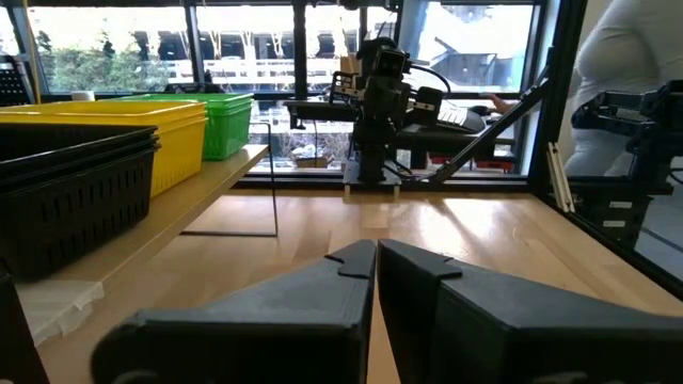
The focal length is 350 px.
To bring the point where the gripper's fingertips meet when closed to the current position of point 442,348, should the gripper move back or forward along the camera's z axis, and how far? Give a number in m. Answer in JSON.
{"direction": "back", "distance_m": 0.051}

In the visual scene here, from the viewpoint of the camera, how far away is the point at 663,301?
409 millimetres

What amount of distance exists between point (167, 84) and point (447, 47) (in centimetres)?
236.3

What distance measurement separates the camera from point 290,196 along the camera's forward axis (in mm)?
717

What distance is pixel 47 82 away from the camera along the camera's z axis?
9.416 feet

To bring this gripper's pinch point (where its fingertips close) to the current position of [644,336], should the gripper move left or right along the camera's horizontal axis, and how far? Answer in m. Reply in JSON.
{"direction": "right", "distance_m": 0.021}

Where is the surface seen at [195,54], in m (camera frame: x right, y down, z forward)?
(-1.223, -1.153, 2.831)

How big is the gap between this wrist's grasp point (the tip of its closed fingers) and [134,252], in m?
0.172

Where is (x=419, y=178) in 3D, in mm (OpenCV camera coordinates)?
(167, -35, 760)

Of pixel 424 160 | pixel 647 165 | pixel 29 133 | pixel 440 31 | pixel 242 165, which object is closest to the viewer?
pixel 29 133

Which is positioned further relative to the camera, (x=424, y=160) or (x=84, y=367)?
(x=424, y=160)

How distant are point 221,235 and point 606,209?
773 millimetres

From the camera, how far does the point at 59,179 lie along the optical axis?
0.175 m

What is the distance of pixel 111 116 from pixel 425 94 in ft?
1.549

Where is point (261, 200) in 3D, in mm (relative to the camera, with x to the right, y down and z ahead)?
(-164, 11, 691)

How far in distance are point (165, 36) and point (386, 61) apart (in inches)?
113.76

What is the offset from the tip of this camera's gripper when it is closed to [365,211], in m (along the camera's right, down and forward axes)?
(0.030, 0.013, 0.540)

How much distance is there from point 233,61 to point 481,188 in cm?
264.8

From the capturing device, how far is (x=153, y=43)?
110.37 inches

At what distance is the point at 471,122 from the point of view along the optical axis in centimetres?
111.4

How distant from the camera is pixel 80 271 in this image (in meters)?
0.189

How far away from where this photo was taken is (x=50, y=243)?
182 mm

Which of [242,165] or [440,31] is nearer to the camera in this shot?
[242,165]

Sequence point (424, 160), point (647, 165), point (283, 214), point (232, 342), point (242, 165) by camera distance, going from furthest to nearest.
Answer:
point (424, 160)
point (647, 165)
point (283, 214)
point (242, 165)
point (232, 342)

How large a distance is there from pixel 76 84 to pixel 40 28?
0.482m

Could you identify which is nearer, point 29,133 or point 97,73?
point 29,133

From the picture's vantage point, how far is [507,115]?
69.8 cm
